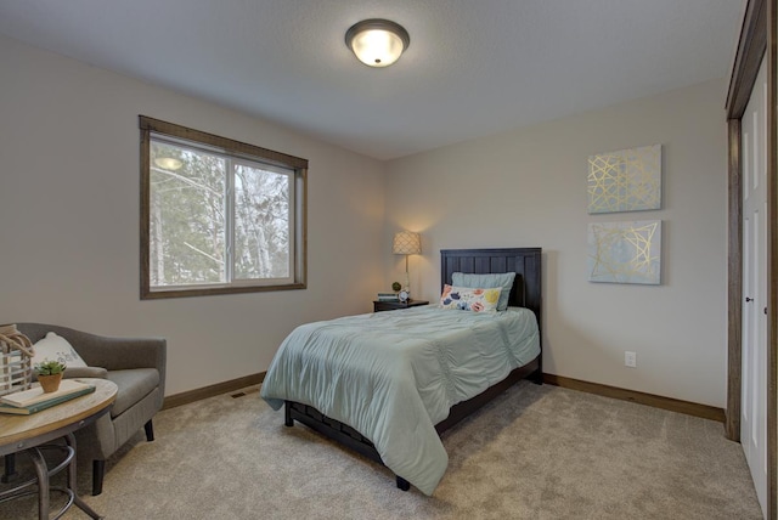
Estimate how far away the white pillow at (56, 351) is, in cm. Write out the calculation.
Edge pixels: (32, 361), (87, 366)
Real size ≈ 30.8 cm
Apparent size = sqrt((87 - 32)^2 + (366 - 361)^2) = 55 px
Focal length ≈ 370 px
Distance from the camera = focal length * real size / apparent size = 370 * 30.8 / 55 = 207.2 cm
